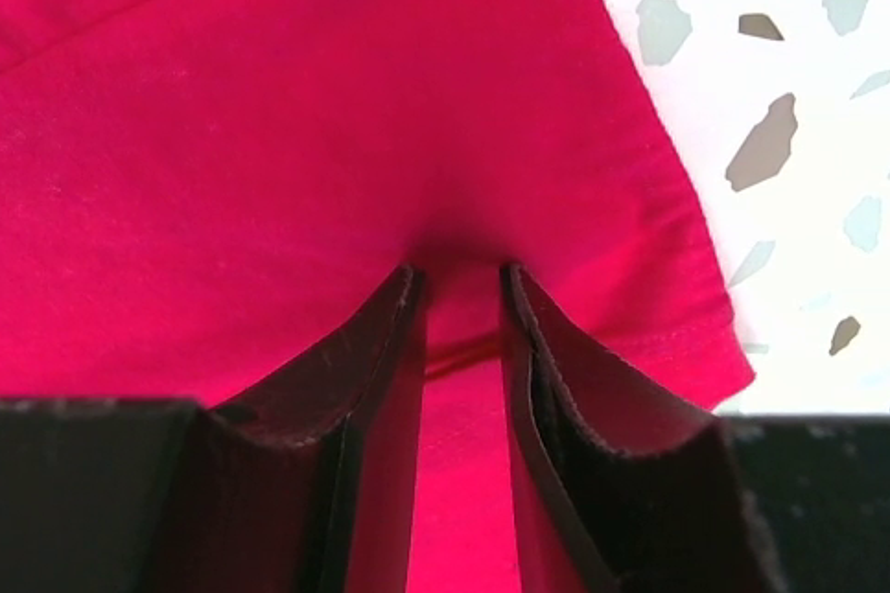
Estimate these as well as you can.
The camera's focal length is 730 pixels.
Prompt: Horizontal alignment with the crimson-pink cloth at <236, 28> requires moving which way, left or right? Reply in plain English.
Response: The lateral correction needed for the crimson-pink cloth at <236, 28> is to the left.

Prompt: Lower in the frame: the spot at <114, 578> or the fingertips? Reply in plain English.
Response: The spot at <114, 578> is lower in the frame.

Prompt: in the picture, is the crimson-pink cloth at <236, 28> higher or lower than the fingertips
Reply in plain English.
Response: The crimson-pink cloth at <236, 28> is higher in the picture.

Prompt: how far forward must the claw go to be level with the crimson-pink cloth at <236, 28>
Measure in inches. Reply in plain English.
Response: The forward distance from the fingertips along the gripper's axis to the crimson-pink cloth at <236, 28> is 0.6 in.

